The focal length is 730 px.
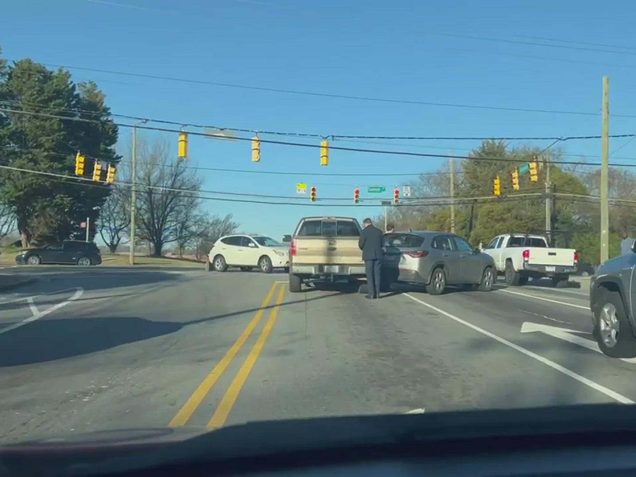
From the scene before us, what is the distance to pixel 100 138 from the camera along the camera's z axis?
206 ft

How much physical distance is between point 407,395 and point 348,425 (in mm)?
3570

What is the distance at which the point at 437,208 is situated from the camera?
71200 mm

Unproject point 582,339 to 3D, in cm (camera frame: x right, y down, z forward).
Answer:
(389, 149, 1074)

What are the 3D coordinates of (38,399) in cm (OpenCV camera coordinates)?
(-266, 153, 704)

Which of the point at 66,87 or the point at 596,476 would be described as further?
the point at 66,87

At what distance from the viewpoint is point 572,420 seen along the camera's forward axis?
11.9ft

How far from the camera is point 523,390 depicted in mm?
7172

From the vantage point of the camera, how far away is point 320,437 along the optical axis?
3363 millimetres

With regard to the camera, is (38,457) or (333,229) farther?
(333,229)

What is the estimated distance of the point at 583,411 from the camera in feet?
12.6

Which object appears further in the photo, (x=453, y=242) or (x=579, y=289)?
(x=579, y=289)

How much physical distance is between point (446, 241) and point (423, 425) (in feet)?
50.3

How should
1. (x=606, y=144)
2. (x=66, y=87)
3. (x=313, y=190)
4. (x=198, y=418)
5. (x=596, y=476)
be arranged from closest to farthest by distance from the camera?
1. (x=596, y=476)
2. (x=198, y=418)
3. (x=606, y=144)
4. (x=313, y=190)
5. (x=66, y=87)

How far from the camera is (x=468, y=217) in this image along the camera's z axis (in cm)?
6003

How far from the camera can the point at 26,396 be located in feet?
23.5

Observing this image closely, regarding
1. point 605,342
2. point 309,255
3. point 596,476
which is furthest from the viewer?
point 309,255

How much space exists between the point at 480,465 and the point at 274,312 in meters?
11.3

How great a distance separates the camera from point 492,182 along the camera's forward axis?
57.8 m

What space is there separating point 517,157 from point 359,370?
5289 cm

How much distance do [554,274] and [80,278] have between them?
15760mm

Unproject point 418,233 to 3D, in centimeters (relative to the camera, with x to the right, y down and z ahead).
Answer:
(254, -12, 1857)

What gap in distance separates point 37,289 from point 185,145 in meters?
11.0
